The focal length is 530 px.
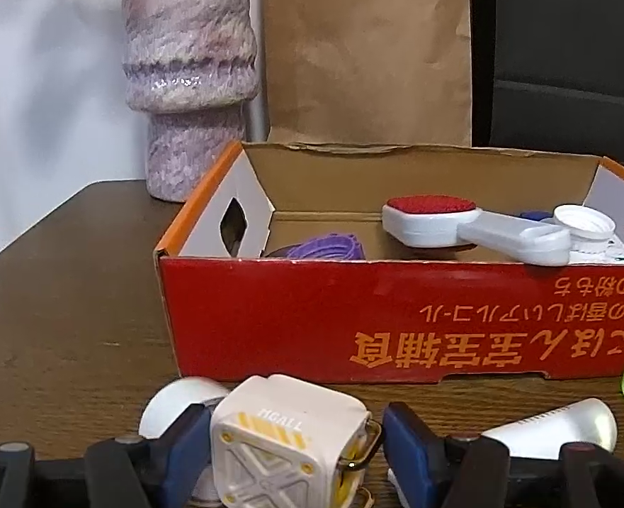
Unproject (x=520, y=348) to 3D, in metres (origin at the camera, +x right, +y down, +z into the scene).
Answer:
(0.103, 0.046, 0.245)

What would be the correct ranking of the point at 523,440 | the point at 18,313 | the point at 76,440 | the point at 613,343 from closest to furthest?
the point at 523,440 < the point at 76,440 < the point at 613,343 < the point at 18,313

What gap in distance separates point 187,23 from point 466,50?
10.30 inches

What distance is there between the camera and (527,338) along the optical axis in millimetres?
242

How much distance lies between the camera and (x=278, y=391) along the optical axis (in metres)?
0.159

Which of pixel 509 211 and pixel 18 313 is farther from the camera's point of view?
pixel 509 211

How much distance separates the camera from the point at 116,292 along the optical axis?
0.351m

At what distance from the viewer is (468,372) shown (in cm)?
25.2

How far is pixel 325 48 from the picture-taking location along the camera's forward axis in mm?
492

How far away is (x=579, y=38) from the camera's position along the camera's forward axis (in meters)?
0.416

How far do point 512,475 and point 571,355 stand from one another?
0.584 feet

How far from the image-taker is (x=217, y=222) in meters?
0.313

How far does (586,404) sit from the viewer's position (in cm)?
19.8

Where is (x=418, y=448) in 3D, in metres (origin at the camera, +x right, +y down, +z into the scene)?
(0.024, 0.042, 0.110)

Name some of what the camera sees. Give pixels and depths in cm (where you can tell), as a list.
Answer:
- red cardboard box (443, 321): 23.7 cm
- pink vase (189, 74): 44.8 cm
- brown paper bag (365, 45): 48.0 cm
- white roll (178, 409)
- black paper bag (597, 37): 41.3 cm

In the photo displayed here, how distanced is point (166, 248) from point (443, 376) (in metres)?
0.152

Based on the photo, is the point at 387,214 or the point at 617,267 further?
the point at 387,214

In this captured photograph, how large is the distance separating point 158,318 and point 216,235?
0.218 ft
